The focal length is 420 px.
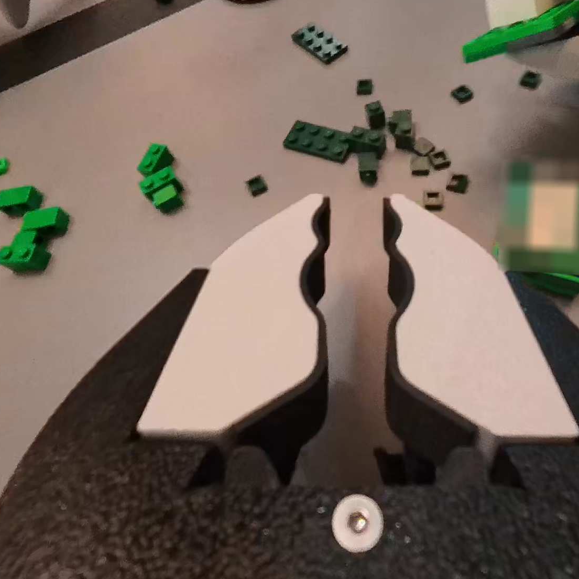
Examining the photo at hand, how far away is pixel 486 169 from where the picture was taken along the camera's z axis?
0.169m

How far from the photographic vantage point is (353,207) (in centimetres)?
17.9

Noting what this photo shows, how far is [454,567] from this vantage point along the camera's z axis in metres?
0.049

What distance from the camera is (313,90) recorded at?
0.210 meters

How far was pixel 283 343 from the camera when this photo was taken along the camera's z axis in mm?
80

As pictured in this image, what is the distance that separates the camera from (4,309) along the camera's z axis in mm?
204

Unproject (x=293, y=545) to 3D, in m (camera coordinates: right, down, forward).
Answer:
(0.001, 0.028, 0.053)

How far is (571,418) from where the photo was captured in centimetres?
6.3

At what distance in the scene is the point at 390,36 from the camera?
0.693ft

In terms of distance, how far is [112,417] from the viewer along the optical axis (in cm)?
7.3
